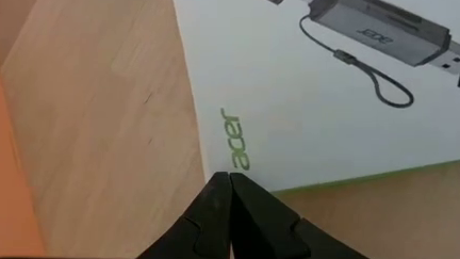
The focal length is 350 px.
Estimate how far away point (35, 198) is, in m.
0.13
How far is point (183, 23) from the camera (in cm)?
11.4
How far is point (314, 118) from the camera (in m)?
0.10
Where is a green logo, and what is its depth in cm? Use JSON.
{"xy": [231, 120], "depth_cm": 10.5}
